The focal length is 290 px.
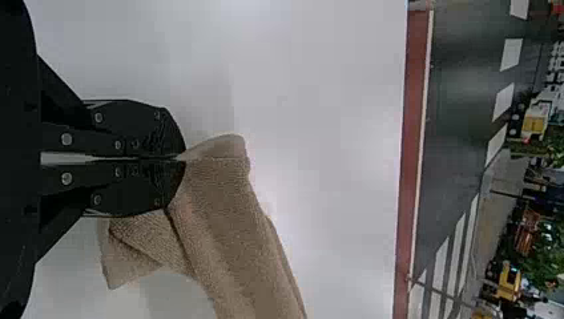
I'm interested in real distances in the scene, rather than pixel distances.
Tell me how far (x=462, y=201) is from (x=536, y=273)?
5997mm

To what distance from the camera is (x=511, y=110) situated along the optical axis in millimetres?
6927

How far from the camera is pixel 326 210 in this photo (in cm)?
41.8

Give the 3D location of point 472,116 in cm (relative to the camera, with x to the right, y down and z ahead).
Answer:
(286.7, -63.3, 429.5)

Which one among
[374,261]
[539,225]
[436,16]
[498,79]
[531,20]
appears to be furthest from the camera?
[539,225]

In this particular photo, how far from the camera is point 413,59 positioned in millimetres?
2441

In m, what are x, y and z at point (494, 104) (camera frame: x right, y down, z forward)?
(3.968, -1.012, 5.340)

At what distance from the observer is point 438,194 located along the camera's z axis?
367.4 cm

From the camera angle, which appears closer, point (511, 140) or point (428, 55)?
point (428, 55)

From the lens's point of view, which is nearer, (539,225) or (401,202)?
(401,202)

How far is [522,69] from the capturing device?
23.096 ft

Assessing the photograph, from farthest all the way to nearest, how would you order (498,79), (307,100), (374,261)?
(498,79), (374,261), (307,100)

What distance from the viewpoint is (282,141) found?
1.107 ft

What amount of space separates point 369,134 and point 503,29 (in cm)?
599.0

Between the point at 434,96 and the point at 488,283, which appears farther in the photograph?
the point at 488,283

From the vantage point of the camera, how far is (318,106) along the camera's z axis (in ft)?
1.209

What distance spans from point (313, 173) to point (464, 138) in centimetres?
462.5

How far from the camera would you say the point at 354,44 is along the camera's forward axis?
394 mm

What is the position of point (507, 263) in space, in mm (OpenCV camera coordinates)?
(6312, 2962, 7988)

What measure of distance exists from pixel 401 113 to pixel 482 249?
27.144ft

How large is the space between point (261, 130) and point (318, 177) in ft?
0.398

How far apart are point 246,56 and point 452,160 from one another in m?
4.325

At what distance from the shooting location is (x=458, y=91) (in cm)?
353.3
